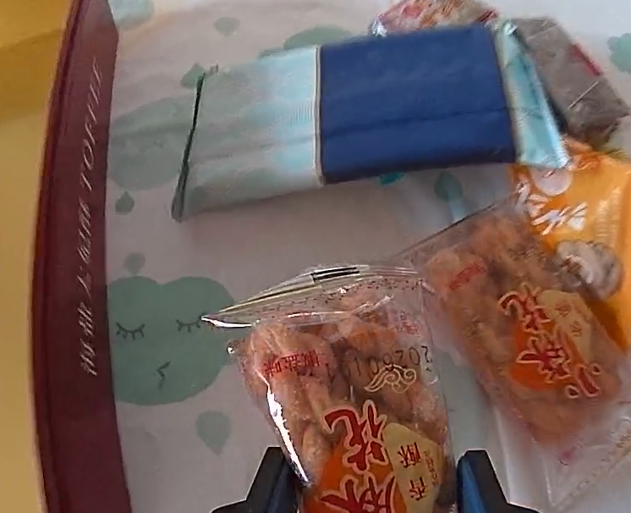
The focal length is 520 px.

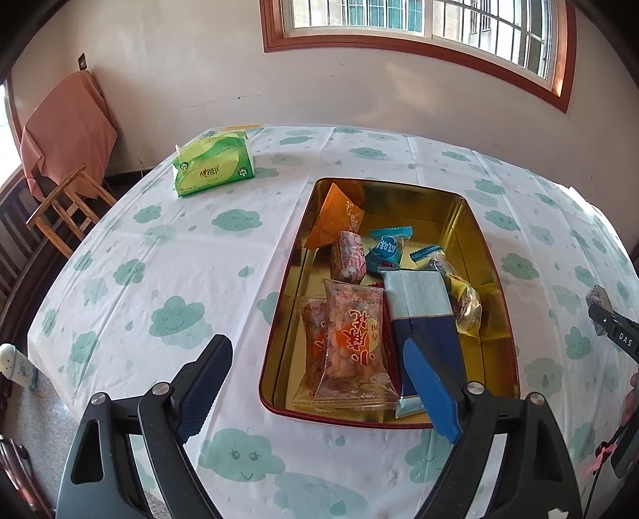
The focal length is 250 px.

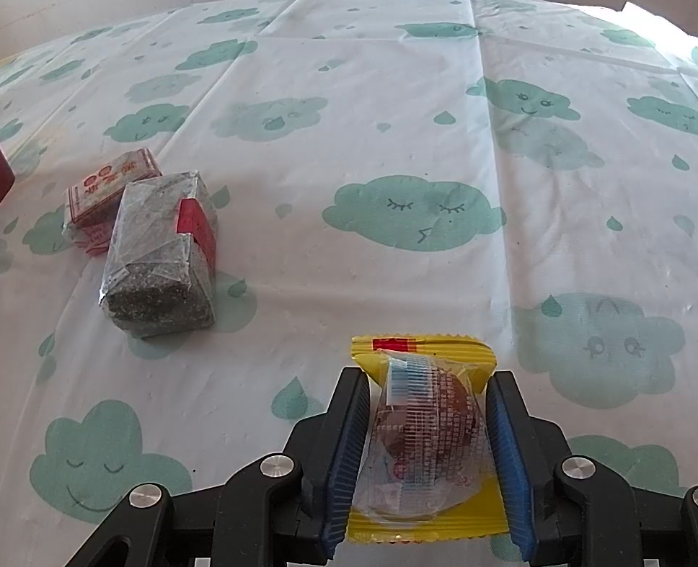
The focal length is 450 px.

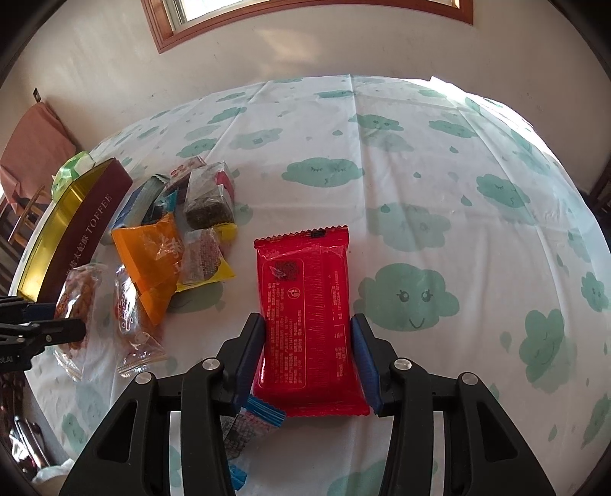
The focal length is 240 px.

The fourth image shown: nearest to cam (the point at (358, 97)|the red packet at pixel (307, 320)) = red packet at pixel (307, 320)
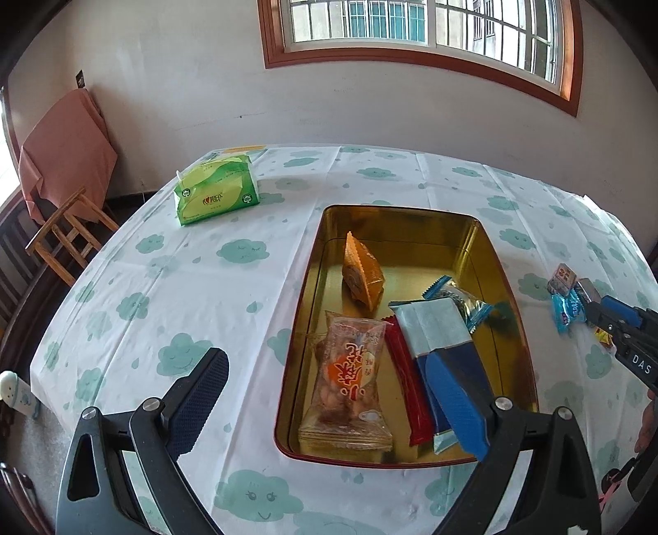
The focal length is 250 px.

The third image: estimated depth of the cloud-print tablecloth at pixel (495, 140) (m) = 0.203
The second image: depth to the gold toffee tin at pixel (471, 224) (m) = 0.217
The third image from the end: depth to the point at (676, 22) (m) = 0.737
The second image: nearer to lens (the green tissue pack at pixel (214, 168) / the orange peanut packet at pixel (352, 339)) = orange peanut packet
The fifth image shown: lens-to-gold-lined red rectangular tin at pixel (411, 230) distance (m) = 0.274
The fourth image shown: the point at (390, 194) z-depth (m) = 0.175
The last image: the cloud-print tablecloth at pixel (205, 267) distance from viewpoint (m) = 0.285
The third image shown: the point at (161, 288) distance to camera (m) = 0.133
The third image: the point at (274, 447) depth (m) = 0.123
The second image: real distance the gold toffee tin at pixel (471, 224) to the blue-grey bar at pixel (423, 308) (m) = 0.117
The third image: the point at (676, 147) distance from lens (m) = 0.193
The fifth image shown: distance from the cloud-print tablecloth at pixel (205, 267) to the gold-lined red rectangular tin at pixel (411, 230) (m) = 0.248
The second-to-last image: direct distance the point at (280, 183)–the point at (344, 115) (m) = 0.152
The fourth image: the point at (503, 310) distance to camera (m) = 0.113
